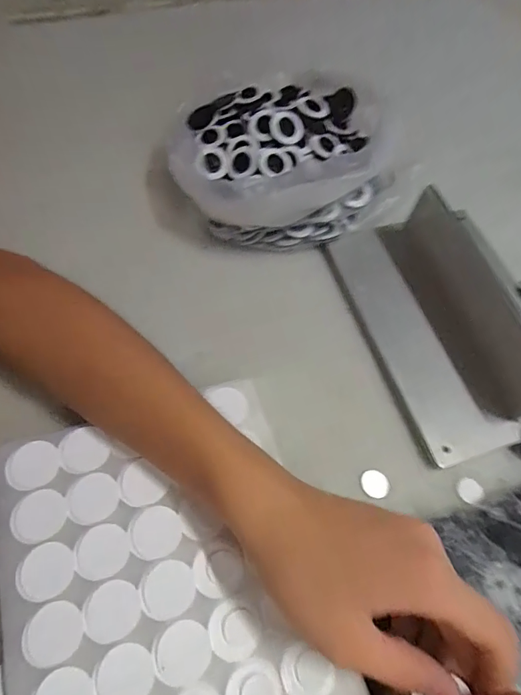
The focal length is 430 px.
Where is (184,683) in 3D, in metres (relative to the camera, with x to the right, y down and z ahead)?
(-0.037, 0.164, 0.209)

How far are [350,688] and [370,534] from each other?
0.299ft

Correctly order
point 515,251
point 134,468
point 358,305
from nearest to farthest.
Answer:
point 134,468 → point 358,305 → point 515,251

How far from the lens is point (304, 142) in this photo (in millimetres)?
353

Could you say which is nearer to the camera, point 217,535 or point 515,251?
point 217,535

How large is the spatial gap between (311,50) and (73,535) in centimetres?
68.7

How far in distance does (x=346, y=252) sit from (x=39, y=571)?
299 millimetres

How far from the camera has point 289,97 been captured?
375 millimetres

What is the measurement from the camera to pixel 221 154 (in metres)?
0.354

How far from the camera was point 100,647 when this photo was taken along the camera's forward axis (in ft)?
0.699

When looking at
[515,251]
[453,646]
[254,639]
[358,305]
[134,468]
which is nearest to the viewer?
[453,646]

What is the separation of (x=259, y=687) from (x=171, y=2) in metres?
0.591

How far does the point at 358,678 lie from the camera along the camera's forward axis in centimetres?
21.7

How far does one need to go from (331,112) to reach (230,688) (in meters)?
0.411

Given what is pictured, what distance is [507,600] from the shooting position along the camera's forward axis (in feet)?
0.769

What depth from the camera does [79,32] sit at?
0.460 m

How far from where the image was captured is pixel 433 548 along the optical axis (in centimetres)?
18.4

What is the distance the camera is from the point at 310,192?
0.305m

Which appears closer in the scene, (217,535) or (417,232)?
(217,535)

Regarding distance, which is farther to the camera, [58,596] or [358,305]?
[358,305]

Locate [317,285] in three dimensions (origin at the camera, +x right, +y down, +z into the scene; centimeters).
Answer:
(4.6, -5.0, 34.6)

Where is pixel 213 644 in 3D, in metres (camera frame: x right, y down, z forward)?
(-0.024, 0.150, 0.217)

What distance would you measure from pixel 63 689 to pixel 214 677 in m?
0.072
